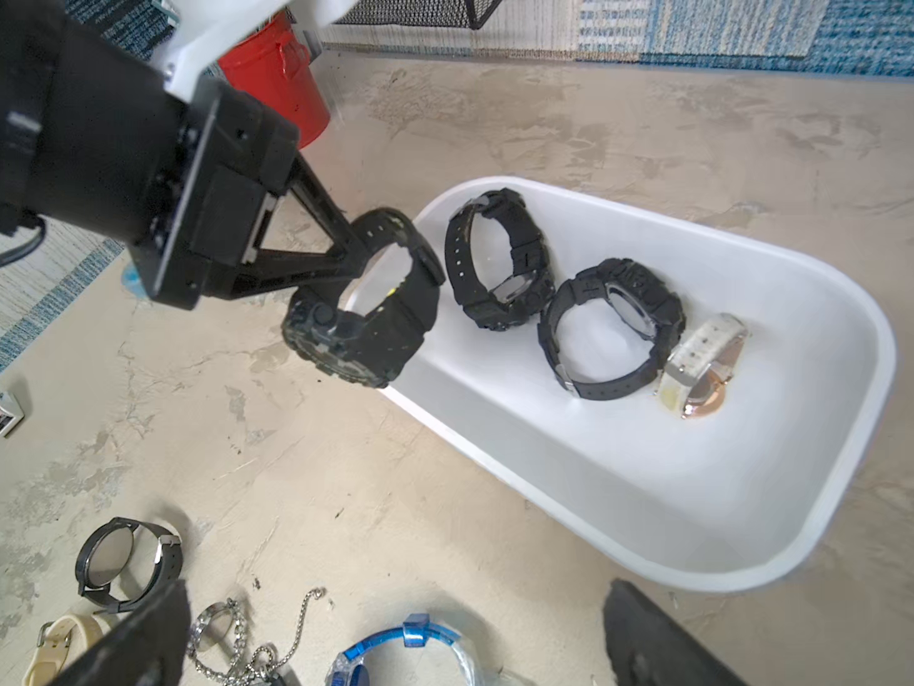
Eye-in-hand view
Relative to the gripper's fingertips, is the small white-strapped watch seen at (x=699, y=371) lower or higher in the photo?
Higher

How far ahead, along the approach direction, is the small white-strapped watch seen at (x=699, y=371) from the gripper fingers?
12.3 cm

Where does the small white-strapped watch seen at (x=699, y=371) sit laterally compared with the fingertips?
Right: 14.6 cm

